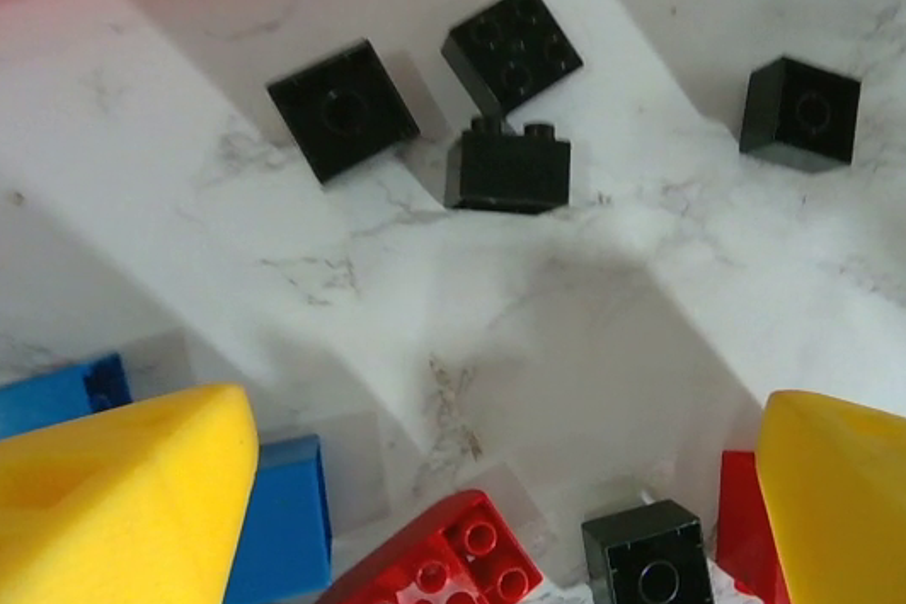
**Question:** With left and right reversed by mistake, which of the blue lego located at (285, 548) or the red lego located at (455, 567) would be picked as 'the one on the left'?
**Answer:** The red lego

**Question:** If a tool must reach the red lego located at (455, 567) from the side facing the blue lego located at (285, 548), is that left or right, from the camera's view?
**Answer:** Left

